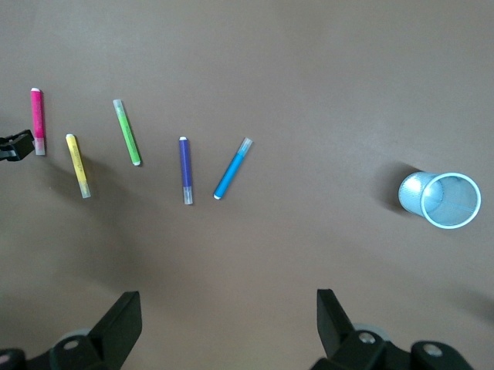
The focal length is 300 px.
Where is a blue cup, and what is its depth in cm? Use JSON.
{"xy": [444, 198], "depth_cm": 54.3}
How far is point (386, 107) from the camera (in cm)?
54.7
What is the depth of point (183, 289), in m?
0.629
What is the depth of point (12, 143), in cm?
47.1
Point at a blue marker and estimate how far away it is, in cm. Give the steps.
Position in the image: (239, 157)
Edge pixels: (216, 198), (249, 139)
Apparent size = √((249 − 216)² + (198 − 139)²) = 68 px
True size ≈ 13.1 cm
Depth = focal length × true size ÷ apparent size = 300 × 13.1 ÷ 68 = 57.8 cm
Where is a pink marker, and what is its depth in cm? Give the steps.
Position in the image: (36, 104)
Edge pixels: (35, 88), (40, 154)
Apparent size = √((40 − 35)² + (154 − 88)²) = 66 px
True size ≈ 13.3 cm
Depth = focal length × true size ÷ apparent size = 300 × 13.3 ÷ 66 = 60.5 cm
